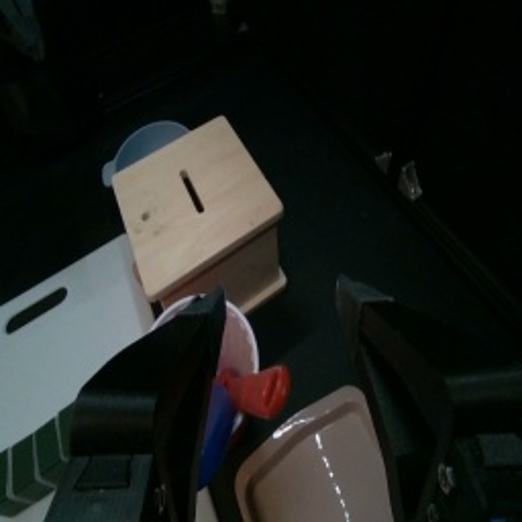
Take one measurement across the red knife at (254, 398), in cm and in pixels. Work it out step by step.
Actual size ≈ 2.7 cm
Edge pixels: (253, 373), (256, 416)
Size in pixels = √((256 - 253)² + (416 - 373)²) = 43 px
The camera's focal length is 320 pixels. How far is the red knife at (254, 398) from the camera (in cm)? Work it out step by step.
Depth = focal length · actual size / size in pixels = 320 · 2.7 / 43 = 20.1 cm
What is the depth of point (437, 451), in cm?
7.6
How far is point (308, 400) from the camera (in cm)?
34.4
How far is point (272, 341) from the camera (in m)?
0.378
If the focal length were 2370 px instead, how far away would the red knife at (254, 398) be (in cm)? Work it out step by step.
Depth = focal length · actual size / size in pixels = 2370 · 2.7 / 43 = 148.8 cm
